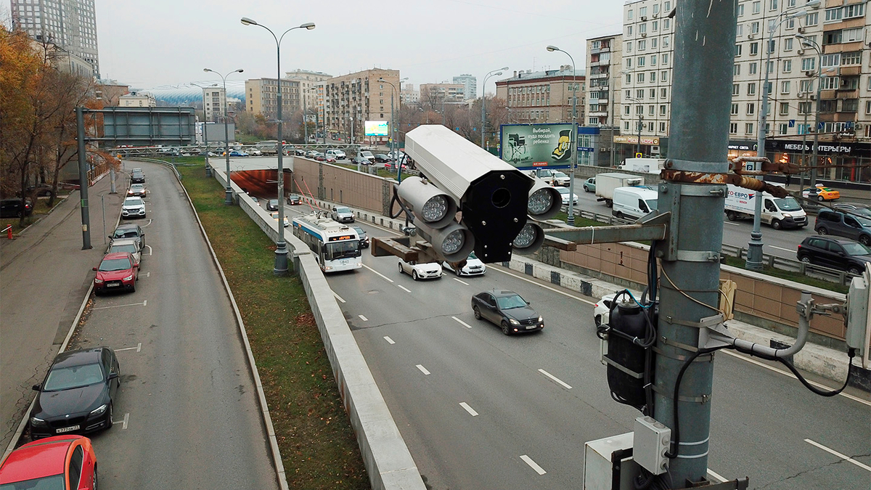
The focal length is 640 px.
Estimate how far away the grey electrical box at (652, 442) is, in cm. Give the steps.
Endpoints: (653, 418), (649, 472)
Real size ≈ 31.6 cm
Size in pixels = √((653 − 649)² + (472 − 418)²) = 54 px
Distance from the camera = focal length × real size ÷ size in pixels = 640 × 31.6 ÷ 54 = 374.5 cm
